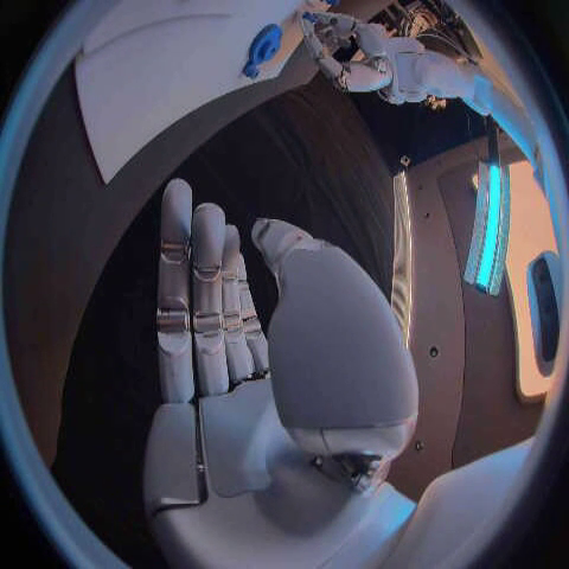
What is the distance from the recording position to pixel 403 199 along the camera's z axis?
2025 mm
